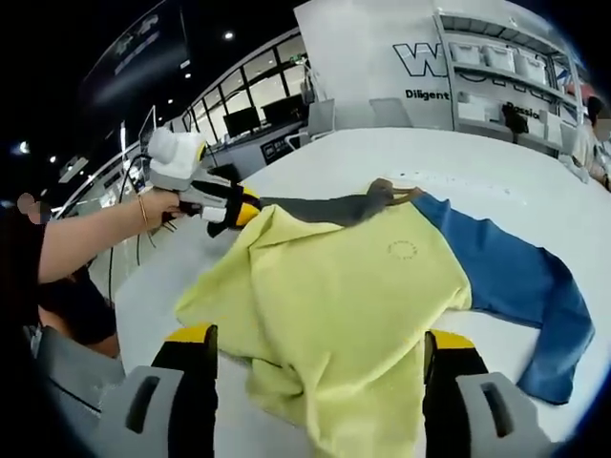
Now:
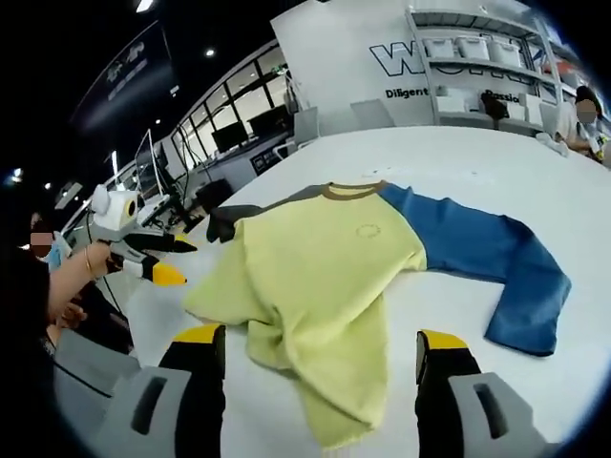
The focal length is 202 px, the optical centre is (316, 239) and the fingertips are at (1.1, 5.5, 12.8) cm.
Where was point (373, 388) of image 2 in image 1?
[400, 448]
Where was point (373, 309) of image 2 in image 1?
[410, 355]
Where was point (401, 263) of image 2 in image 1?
[446, 301]
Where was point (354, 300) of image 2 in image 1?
[390, 343]
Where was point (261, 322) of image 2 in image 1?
[269, 362]
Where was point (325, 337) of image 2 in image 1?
[351, 389]
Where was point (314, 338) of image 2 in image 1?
[339, 391]
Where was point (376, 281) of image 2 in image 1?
[418, 320]
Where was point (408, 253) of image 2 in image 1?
[453, 288]
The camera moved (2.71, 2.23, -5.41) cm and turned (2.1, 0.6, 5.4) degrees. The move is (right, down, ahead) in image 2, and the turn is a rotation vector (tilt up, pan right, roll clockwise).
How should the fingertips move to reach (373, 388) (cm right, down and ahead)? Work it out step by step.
Same point in image 1: (400, 448)
Lens distortion: too large to triangulate
Depth by eye: about 11.9 cm
Right of the camera: about 4.4 cm
Down from the camera: about 11.5 cm
From the fingertips = (right, down, depth) - fingertips = (4.4, 11.5, 11.9) - (1.1, 5.5, 12.8) = (3.3, 6.0, -0.9) cm
Is that point where the fingertips would close? no
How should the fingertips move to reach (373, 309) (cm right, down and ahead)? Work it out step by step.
Same point in image 1: (410, 355)
Lens distortion: too large to triangulate
Depth by eye: about 17.7 cm
Right of the camera: about 5.4 cm
Down from the camera: about 6.7 cm
From the fingertips = (right, down, depth) - fingertips = (5.4, 6.7, 17.7) - (1.1, 5.5, 12.8) = (4.3, 1.2, 4.9) cm
Is that point where the fingertips would close? no
